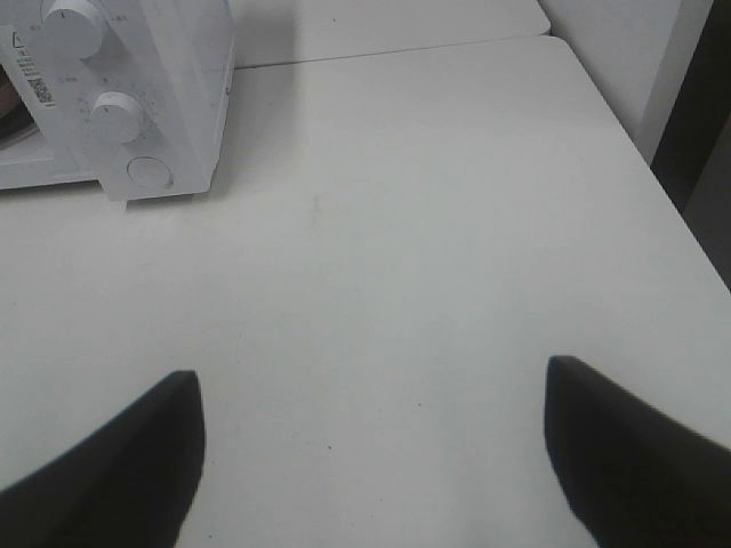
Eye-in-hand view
Should the microwave seen at (115, 86) go left or right, in this view, to end up in line with the gripper?
A) left
B) right
Answer: B
To be centred horizontally in the shot, must the round button seen at (74, 25) move to the right or to the left?
A) left
B) right
Answer: B
